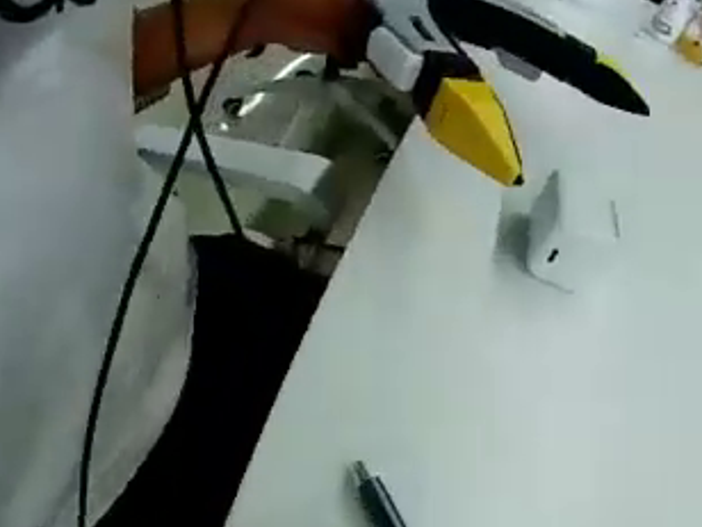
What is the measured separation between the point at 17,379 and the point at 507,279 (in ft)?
0.826

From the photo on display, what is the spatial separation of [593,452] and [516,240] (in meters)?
0.108

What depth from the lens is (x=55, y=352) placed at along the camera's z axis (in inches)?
9.22

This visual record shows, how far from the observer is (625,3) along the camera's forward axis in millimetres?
971

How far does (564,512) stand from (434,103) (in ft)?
0.532

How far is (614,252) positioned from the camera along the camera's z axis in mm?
184

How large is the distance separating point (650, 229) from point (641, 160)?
0.094 m

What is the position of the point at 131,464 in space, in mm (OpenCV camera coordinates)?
(-166, 138, 305)

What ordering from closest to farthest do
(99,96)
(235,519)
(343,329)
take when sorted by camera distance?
1. (235,519)
2. (343,329)
3. (99,96)

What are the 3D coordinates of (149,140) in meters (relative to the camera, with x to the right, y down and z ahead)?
(-0.233, -0.150, 0.513)

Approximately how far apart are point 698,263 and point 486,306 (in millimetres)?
183

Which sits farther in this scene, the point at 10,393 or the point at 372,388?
the point at 10,393

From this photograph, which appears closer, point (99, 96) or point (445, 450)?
point (445, 450)

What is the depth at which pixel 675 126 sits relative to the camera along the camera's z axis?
41.7 centimetres

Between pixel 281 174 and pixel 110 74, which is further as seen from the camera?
pixel 281 174

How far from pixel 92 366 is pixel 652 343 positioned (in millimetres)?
316

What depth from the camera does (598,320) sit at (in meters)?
0.201

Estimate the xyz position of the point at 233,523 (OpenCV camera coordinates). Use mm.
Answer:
(-36, 73, 122)

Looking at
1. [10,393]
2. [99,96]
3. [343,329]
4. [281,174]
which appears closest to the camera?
[343,329]

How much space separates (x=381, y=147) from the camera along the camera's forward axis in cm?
145.3

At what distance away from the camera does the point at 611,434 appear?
0.162 meters

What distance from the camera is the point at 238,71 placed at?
1626mm

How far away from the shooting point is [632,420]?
16.8cm
